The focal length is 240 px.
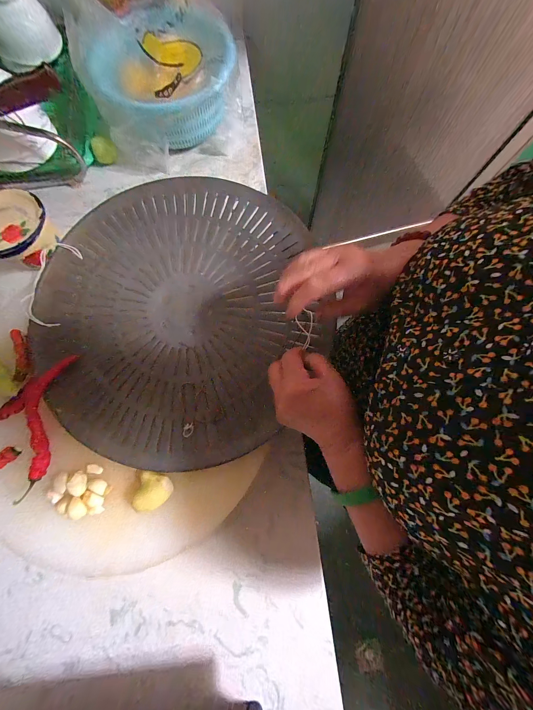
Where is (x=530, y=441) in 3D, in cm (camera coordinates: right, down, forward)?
(14.4, 4.7, 13.3)

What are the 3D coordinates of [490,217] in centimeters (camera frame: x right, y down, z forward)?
(18.2, -11.2, 19.9)

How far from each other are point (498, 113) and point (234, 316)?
3.573 ft

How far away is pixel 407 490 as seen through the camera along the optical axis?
18.2 centimetres

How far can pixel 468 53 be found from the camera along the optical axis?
23.01 inches

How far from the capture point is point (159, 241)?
40.2 cm

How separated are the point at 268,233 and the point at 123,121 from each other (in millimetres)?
359

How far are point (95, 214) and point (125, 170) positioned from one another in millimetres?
215

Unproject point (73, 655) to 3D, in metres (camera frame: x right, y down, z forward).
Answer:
(-0.266, 0.415, 0.338)

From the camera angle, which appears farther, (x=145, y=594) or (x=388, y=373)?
(x=145, y=594)

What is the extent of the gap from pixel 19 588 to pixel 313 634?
1.411 feet

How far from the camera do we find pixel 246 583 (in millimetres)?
353

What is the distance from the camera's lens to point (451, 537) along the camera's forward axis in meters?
0.164

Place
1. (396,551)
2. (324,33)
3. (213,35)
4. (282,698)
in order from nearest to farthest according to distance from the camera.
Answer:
(396,551) < (282,698) < (213,35) < (324,33)

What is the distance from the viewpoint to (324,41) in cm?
90.4

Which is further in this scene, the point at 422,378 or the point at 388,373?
the point at 388,373

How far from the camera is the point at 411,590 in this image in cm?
21.4

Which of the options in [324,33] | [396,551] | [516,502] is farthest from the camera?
[324,33]

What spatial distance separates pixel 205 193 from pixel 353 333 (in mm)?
338

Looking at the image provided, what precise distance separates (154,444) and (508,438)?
34.8 cm

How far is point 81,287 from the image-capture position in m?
0.385

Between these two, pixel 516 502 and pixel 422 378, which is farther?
pixel 422 378

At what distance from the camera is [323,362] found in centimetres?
26.9
